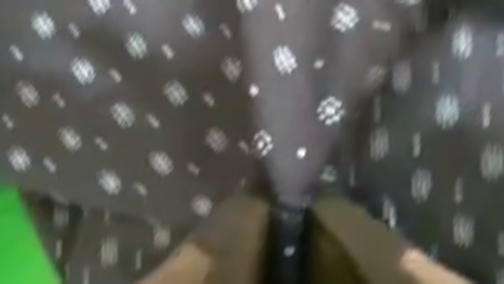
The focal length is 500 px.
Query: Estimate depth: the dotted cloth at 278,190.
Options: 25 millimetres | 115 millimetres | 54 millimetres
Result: 115 millimetres
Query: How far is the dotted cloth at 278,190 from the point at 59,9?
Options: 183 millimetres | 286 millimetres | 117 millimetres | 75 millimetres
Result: 75 millimetres
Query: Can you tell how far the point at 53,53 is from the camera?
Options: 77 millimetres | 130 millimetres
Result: 130 millimetres
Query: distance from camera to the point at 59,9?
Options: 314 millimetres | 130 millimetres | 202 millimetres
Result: 130 millimetres
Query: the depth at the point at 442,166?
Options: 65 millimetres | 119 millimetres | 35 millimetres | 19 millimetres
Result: 119 millimetres
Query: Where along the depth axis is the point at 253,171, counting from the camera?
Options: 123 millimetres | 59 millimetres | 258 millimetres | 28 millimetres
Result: 123 millimetres
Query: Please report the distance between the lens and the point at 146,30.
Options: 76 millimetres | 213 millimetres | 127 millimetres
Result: 127 millimetres
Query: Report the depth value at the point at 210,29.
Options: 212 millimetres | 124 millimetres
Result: 124 millimetres
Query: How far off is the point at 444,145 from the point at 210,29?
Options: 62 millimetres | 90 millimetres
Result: 62 millimetres
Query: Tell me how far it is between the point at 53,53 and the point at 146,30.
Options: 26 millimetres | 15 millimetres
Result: 26 millimetres
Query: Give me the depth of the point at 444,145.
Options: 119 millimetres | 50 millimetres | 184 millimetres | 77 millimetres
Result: 119 millimetres
